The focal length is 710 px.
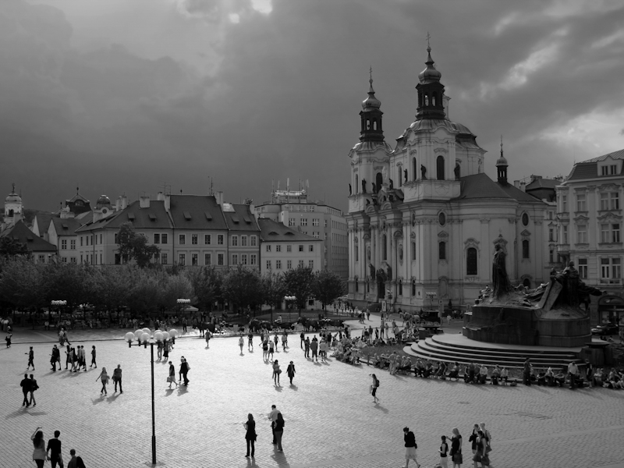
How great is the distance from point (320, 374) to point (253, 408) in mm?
9526

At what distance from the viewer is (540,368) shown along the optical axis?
1358 inches

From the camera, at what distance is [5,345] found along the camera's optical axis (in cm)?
4820

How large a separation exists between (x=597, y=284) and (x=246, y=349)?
29.5 m

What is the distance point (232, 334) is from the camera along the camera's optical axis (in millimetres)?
58087

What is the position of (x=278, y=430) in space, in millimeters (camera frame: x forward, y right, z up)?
(20936, -983, -5832)

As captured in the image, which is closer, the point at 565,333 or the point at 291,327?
the point at 565,333

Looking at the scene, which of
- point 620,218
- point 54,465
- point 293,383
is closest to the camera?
point 54,465

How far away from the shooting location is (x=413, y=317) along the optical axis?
2854 inches

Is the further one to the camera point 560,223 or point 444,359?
point 560,223

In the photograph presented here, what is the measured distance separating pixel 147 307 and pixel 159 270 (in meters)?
15.8

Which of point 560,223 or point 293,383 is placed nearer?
point 293,383

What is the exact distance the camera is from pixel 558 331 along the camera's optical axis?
37.5 m

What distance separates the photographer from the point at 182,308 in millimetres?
68425

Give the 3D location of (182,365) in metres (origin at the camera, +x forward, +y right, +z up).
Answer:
(32.97, -6.07, -6.15)

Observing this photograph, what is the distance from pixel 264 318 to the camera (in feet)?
243

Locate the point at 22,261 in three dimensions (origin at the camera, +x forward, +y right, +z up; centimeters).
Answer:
(7192, -2971, -284)

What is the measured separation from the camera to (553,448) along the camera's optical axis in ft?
68.9

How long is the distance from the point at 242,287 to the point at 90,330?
58.6 ft

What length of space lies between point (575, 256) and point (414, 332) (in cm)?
1685

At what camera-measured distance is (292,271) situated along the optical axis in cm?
7835

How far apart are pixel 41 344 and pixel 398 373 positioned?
2647 cm

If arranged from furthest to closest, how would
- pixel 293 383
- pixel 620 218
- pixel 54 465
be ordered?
1. pixel 620 218
2. pixel 293 383
3. pixel 54 465
